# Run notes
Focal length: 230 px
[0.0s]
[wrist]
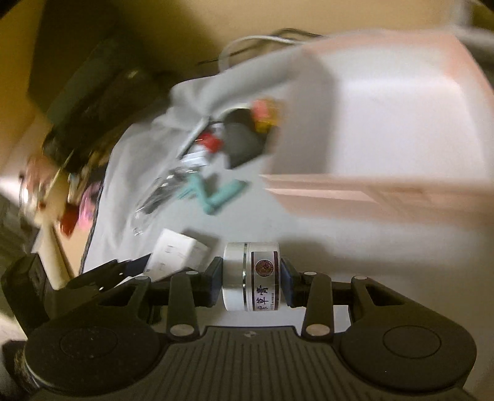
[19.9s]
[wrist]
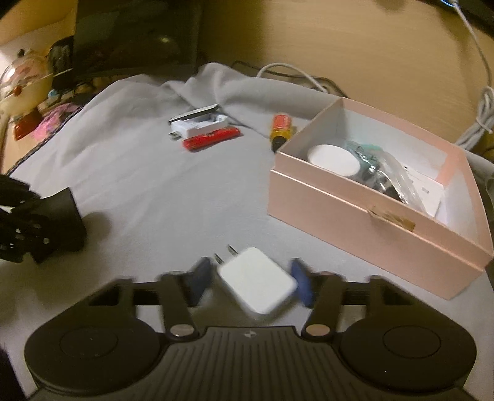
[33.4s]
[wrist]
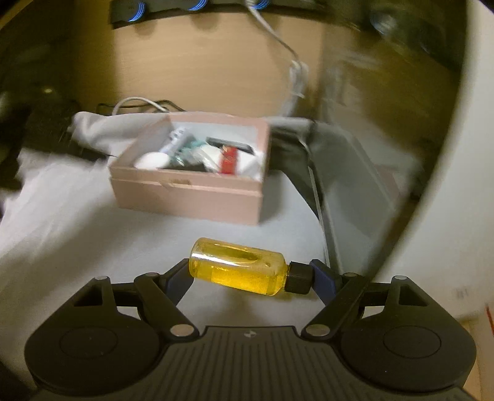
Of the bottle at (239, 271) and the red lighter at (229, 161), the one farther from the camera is the red lighter.
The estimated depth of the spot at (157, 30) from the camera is 14.8 in.
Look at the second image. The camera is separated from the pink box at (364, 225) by 6.2 in.
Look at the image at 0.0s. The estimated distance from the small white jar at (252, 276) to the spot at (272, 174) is 3.1 in.
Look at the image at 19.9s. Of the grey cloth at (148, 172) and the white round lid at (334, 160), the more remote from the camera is the grey cloth.
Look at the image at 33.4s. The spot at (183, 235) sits 10.4 in from the camera.
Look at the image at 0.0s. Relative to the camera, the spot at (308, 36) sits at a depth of 11.6 in.
